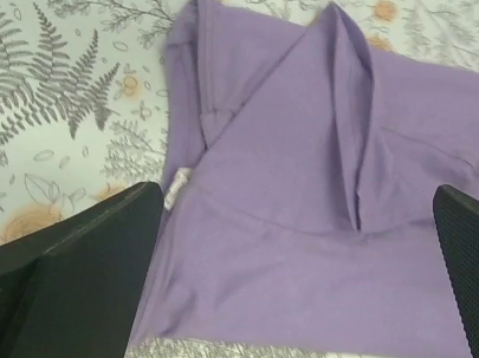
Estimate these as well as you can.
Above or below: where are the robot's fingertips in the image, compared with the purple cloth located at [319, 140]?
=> below
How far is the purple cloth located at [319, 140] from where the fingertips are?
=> roughly 8.7 inches
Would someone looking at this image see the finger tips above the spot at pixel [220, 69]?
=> no
